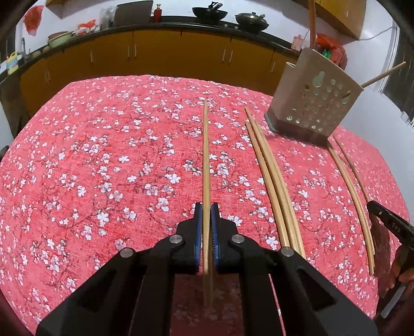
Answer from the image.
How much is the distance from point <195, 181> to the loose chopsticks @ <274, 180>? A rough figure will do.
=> It's about 3 inches.
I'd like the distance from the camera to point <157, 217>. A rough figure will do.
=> That's 5 inches.
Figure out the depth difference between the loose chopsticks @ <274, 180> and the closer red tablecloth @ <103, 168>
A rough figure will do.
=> Something like 1 inch.
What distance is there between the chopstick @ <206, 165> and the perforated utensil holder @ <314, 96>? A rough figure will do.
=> Looks like 7 inches.
